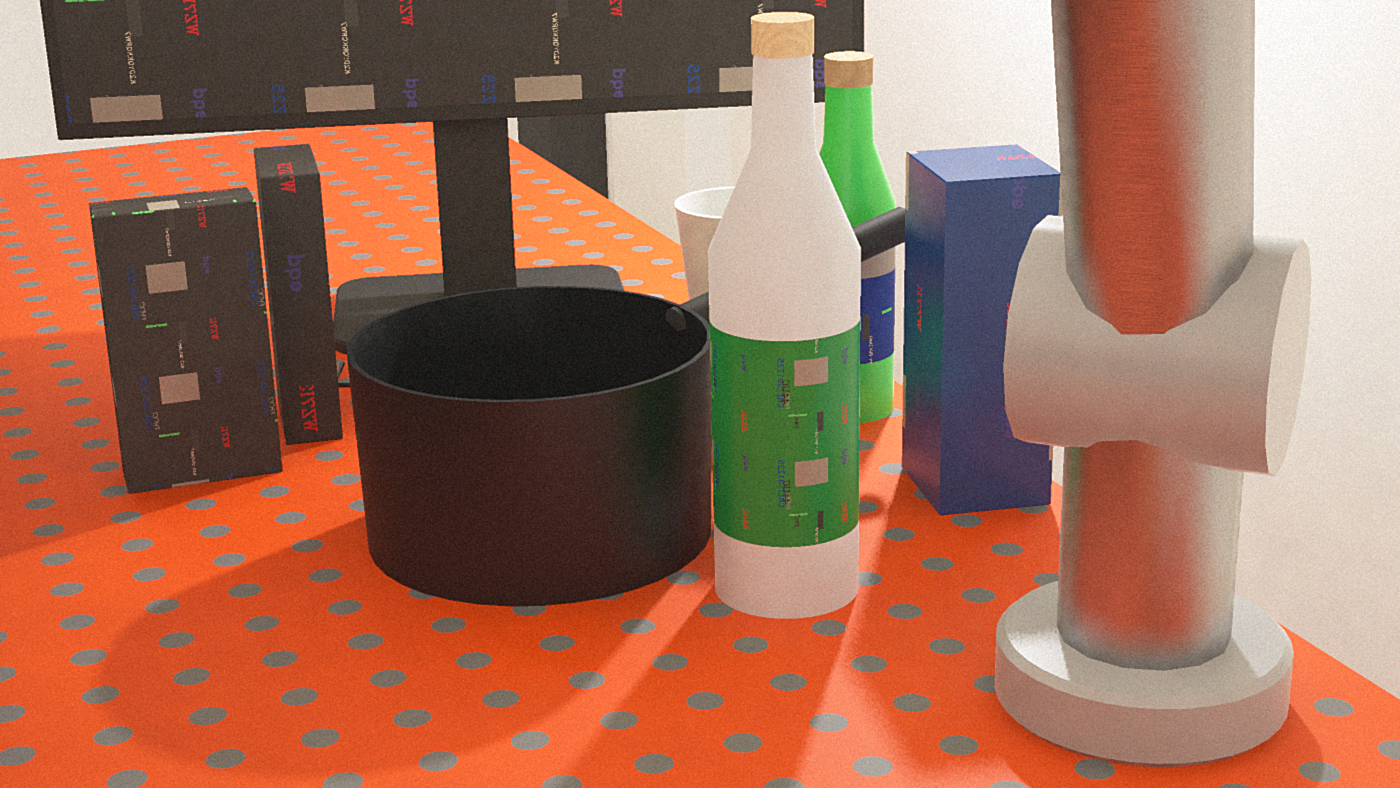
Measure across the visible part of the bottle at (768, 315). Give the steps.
Actual size ≈ 7.4 cm
Edge pixels: (709, 315), (859, 315)
Size in pixels = 859 − 709 = 150 px
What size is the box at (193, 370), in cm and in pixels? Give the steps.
Actual size ≈ 17.6 cm
Edge pixels: (171, 194), (207, 482)
Size in pixels = √((207 − 171)² + (482 − 194)²) = 290 px
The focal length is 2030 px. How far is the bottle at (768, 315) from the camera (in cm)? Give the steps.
Depth = focal length × actual size / size in pixels = 2030 × 7.4 / 150 = 100.1 cm
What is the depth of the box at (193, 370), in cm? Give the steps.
Depth = focal length × actual size / size in pixels = 2030 × 17.6 / 290 = 123.2 cm
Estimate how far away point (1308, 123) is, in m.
1.440
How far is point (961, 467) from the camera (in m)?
1.154
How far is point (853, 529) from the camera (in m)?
1.049
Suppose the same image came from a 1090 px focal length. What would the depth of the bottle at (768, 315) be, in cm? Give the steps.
Depth = focal length × actual size / size in pixels = 1090 × 7.4 / 150 = 53.8 cm
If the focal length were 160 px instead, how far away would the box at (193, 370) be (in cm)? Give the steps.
Depth = focal length × actual size / size in pixels = 160 × 17.6 / 290 = 9.7 cm
